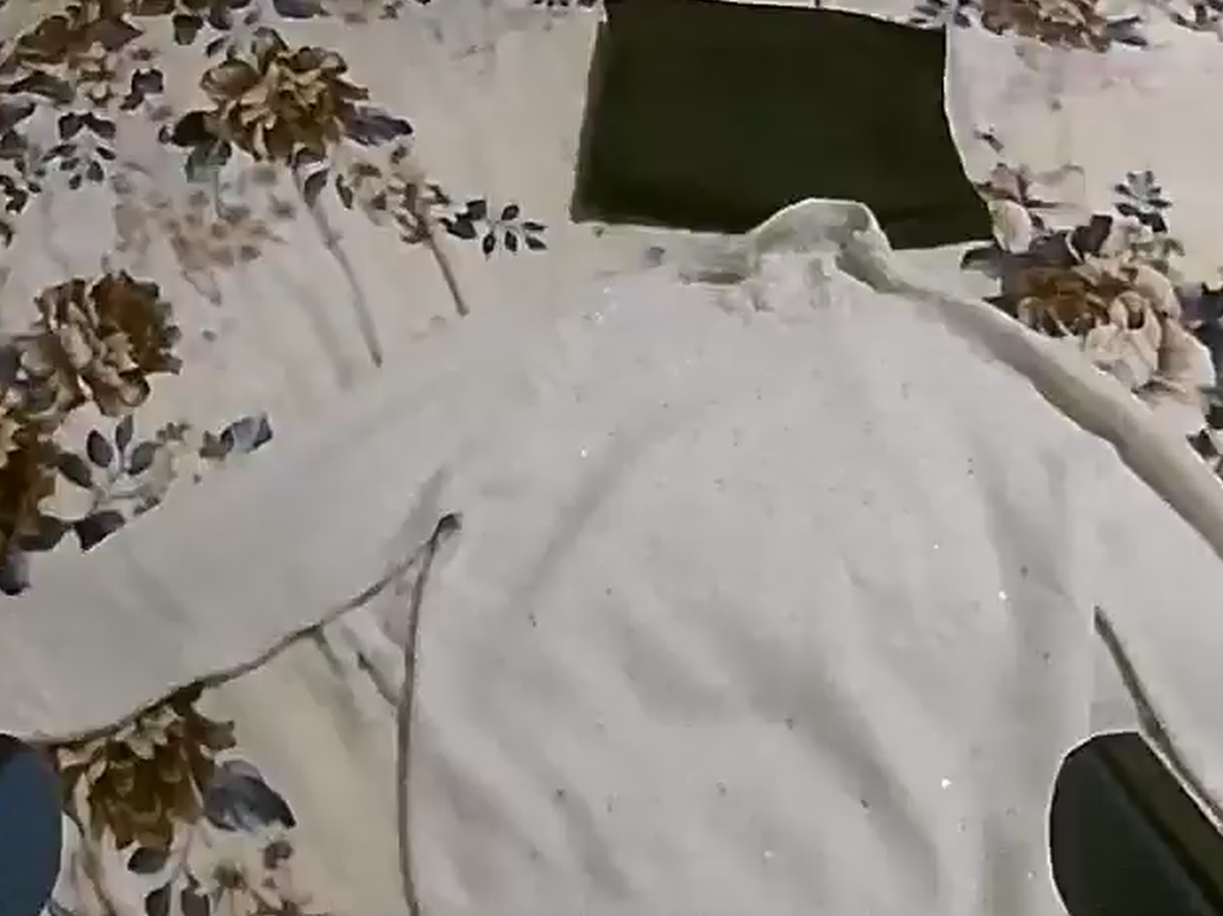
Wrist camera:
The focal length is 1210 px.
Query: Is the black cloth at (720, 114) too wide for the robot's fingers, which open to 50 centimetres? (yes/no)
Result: No.
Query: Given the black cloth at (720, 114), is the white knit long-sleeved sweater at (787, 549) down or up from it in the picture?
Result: down
